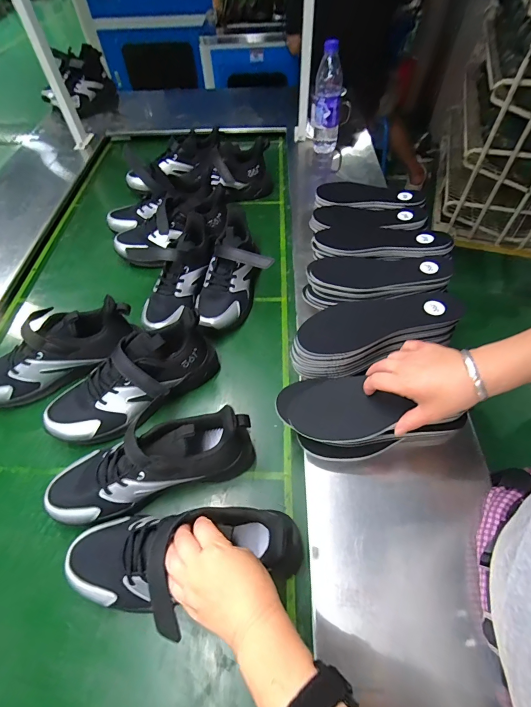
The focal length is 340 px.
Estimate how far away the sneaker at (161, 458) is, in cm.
44.3
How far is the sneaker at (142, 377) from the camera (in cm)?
49.5
